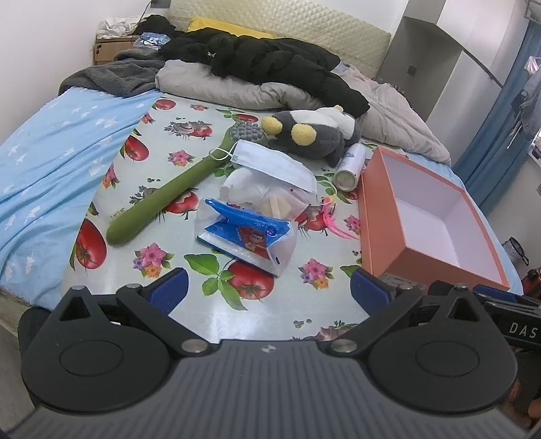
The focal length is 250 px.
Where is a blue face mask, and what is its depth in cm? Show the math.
Location: (274, 162)
Edges: (235, 148), (316, 181)
Span in the image = sqrt((316 - 235)^2 + (181 - 148)^2) = 87 px
Actual span: about 17.8 cm
Depth = focal length * actual span / span in the image = 250 * 17.8 / 87 = 51.1 cm
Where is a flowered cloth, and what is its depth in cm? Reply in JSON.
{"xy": [192, 192], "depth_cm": 45.5}
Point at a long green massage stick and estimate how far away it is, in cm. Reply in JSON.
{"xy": [169, 196], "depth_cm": 40.7}
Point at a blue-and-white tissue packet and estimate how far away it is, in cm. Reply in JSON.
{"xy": [247, 236], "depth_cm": 37.7}
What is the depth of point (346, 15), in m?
1.532
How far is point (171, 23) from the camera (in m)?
1.478
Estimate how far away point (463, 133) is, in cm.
186.5
